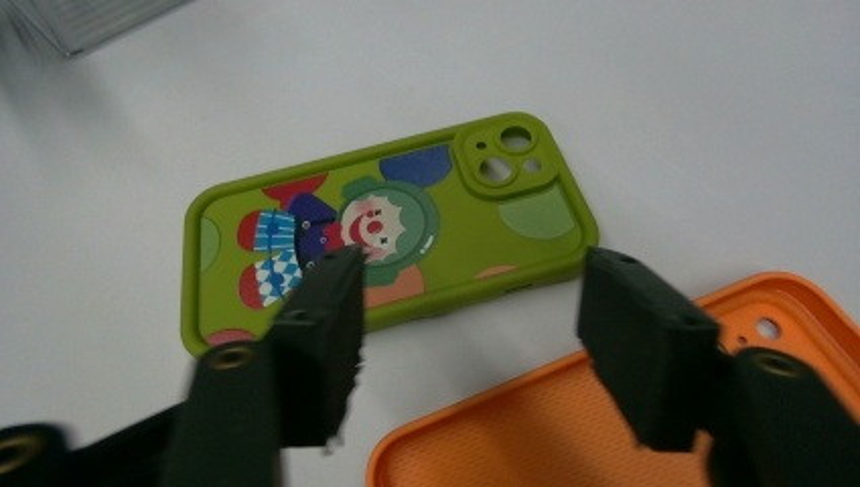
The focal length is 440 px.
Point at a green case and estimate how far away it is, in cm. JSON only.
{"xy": [457, 201], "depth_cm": 16.9}
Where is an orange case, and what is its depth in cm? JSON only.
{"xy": [538, 431], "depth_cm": 13.6}
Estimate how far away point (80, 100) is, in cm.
23.6
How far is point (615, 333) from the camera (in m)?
0.085
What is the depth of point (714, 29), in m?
0.218
